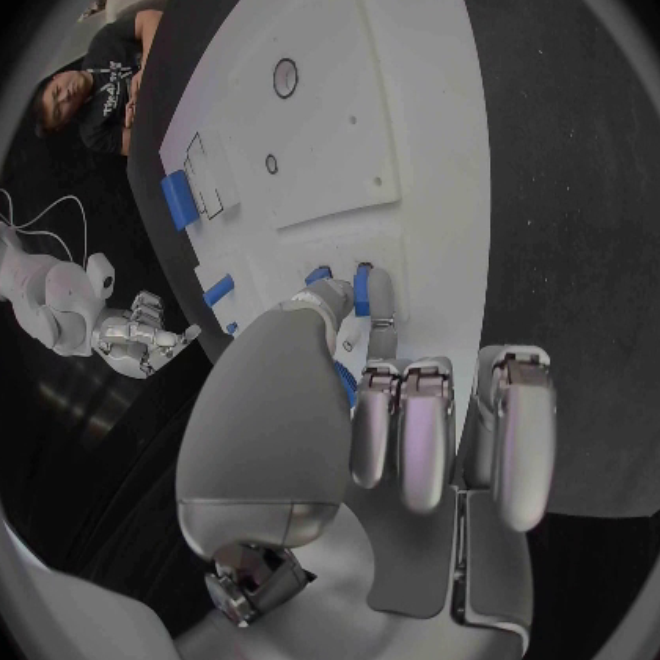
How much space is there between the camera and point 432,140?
8.6 centimetres

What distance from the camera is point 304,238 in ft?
0.56

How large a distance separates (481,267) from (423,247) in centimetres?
3.7

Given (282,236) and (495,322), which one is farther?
(282,236)

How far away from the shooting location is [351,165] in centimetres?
11.1

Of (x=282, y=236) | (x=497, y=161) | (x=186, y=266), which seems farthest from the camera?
(x=186, y=266)

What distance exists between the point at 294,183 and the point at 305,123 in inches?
1.39

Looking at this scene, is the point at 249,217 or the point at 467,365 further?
the point at 249,217

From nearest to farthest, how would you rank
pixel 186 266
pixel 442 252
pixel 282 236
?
pixel 442 252, pixel 282 236, pixel 186 266

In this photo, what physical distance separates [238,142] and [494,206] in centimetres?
20.1

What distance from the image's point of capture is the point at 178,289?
497mm

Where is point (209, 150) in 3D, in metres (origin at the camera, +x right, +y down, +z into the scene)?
(-0.114, -0.135, 0.156)

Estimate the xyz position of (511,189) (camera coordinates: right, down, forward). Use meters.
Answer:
(0.094, -0.061, 0.077)

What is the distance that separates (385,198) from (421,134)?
0.118 feet

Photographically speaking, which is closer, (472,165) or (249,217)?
(472,165)

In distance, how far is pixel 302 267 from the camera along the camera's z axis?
0.584 ft

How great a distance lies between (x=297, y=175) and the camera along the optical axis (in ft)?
0.44

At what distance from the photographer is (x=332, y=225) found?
0.15 m

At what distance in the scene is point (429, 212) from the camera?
4.20 inches

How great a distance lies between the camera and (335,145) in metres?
0.11

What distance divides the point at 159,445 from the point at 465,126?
5.041ft

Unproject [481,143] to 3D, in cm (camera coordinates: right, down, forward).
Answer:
(7.4, -7.5, 7.3)
